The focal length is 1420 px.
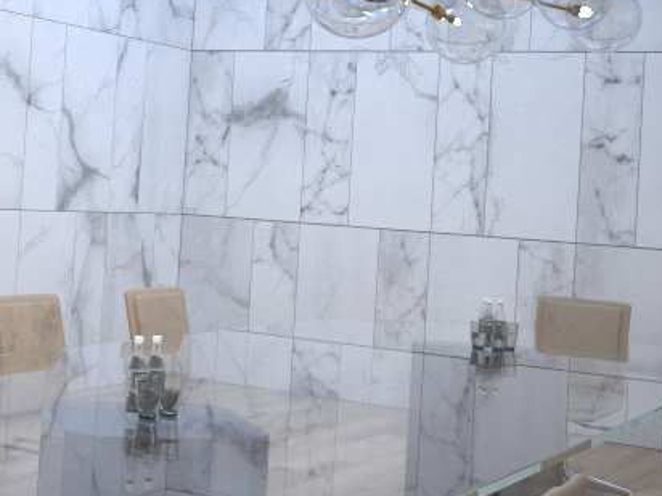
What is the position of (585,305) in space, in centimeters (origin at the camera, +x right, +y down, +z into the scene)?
(135, 30, 789)

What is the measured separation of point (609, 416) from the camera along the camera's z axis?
4.66 meters

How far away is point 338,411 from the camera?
4321 mm

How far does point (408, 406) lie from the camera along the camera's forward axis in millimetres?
4529

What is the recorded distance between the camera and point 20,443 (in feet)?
11.2

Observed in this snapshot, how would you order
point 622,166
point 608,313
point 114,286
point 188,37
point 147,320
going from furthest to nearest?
point 188,37, point 114,286, point 622,166, point 608,313, point 147,320

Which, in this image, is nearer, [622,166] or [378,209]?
[622,166]

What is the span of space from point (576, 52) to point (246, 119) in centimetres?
247

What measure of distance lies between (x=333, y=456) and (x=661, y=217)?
241 inches

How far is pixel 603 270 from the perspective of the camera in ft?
31.0

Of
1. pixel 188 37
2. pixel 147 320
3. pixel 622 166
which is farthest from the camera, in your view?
pixel 188 37

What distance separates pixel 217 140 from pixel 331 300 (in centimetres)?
150

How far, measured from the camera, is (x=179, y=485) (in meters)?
3.10

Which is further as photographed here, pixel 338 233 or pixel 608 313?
pixel 338 233

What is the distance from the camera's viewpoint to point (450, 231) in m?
9.89

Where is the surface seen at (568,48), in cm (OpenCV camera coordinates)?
(155, -131, 953)

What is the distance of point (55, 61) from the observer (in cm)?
920

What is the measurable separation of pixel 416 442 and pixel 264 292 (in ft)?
21.8

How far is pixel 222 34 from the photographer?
1064cm

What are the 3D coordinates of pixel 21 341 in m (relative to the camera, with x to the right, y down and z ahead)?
(-1.22, 0.37, 5.59)

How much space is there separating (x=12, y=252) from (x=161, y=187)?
181cm

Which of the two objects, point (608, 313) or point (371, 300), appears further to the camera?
point (371, 300)

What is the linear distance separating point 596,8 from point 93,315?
5.42 metres
